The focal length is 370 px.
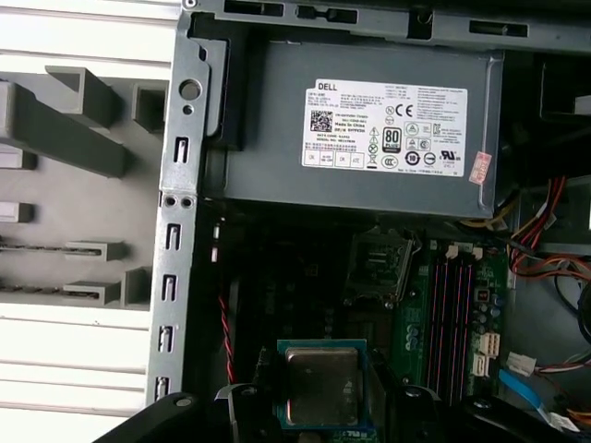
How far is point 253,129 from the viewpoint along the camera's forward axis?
0.173 m

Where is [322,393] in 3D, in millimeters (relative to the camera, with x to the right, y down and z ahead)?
(12, 69, 151)

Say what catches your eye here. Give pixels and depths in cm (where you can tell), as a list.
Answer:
- red-and-black wire (223,324)
- cpu socket (377,262): 31.3 cm
- grey power supply box (361,128): 17.3 cm

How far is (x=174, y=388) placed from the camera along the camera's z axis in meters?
0.156

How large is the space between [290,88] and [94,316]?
281mm

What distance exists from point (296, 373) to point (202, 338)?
0.163 ft

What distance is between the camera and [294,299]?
1.015 feet

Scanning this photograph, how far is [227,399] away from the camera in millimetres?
113

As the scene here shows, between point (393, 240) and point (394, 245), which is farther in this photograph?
point (394, 245)

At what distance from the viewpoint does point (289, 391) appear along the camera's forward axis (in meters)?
0.151

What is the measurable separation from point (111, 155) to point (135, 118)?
4.0cm

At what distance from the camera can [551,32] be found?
165 mm

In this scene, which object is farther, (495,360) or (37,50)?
(37,50)

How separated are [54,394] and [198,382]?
24.9cm

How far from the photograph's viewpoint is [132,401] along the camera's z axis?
13.03 inches

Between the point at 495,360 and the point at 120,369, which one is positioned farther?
the point at 120,369

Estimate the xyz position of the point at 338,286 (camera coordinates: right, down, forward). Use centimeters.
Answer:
(3.8, 4.9, 30.8)

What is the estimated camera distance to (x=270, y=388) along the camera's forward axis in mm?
123
